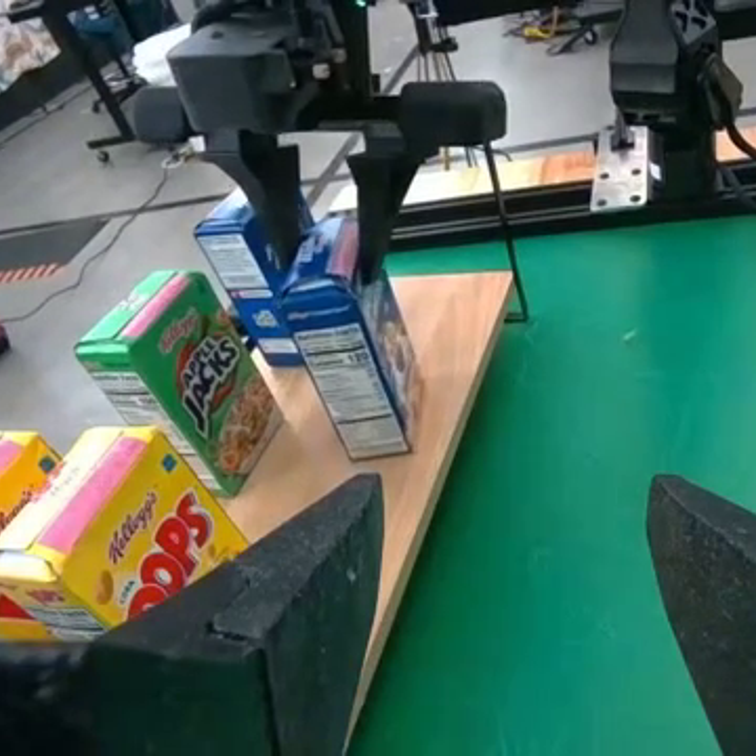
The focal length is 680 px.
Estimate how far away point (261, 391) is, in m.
0.442
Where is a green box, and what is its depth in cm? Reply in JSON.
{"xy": [162, 353], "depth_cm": 36.6}
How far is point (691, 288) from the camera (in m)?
0.533
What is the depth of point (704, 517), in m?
0.088
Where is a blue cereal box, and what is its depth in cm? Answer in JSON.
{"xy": [345, 318], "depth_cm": 34.3}
